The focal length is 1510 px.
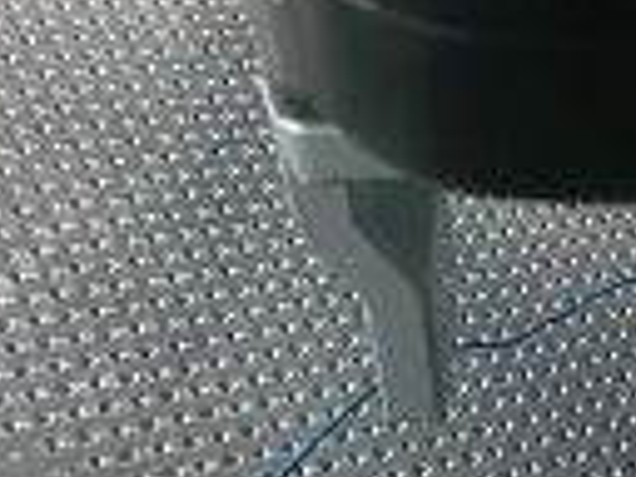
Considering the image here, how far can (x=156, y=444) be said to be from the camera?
0.70 meters

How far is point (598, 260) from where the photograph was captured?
861mm

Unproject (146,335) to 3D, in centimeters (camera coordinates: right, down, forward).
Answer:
(-8.0, 4.6, 74.2)

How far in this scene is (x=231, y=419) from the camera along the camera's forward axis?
71.5 cm

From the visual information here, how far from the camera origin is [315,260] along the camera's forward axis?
806 mm

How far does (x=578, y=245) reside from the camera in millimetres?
867

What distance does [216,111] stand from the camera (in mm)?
874

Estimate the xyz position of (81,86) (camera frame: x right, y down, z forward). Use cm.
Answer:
(-12.5, -8.1, 86.3)

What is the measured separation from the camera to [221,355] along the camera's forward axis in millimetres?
744

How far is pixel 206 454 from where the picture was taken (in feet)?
2.29

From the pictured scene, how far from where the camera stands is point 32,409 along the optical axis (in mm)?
697

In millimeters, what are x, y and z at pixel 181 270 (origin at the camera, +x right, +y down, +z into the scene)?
(-67, 17, 778)
